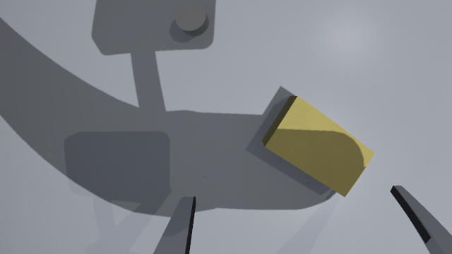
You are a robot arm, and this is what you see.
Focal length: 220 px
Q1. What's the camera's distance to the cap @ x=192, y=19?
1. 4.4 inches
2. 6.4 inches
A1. 1. 4.4 inches

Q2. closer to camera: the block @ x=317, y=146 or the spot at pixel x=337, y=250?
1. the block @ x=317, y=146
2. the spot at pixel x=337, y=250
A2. 1. the block @ x=317, y=146

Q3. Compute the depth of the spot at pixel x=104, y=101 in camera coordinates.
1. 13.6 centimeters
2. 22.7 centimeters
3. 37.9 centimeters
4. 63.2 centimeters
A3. 1. 13.6 centimeters

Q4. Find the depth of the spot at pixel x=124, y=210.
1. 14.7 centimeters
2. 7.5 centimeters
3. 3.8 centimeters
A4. 1. 14.7 centimeters

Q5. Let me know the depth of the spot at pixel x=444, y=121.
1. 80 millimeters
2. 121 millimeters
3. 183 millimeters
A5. 2. 121 millimeters

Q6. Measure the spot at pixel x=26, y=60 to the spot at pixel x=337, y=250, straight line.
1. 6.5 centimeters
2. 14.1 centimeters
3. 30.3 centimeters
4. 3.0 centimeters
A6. 3. 30.3 centimeters

